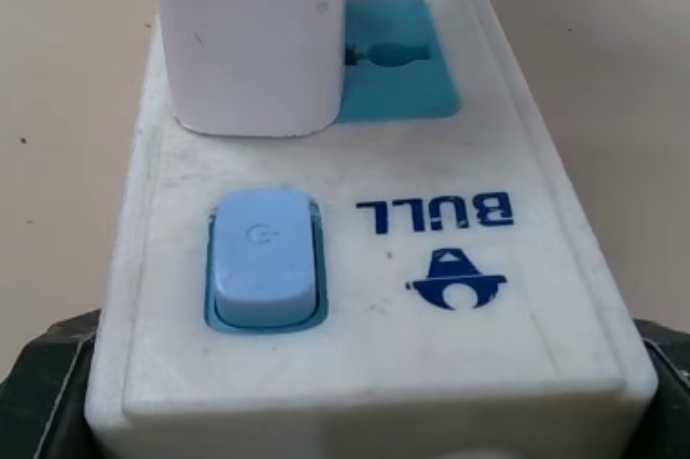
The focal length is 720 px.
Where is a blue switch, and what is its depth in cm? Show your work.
Position in the image: (262, 256)
Endpoints: (211, 259), (316, 259)
Size in pixels = 316 - 211 = 105 px
True size ≈ 1.1 cm
Distance from the camera = focal length × true size / size in pixels = 720 × 1.1 / 105 = 7.5 cm
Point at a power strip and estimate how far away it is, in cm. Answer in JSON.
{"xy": [465, 356], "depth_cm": 7.0}
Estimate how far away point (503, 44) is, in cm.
10.8
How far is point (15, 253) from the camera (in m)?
0.123
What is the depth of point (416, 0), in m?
0.117
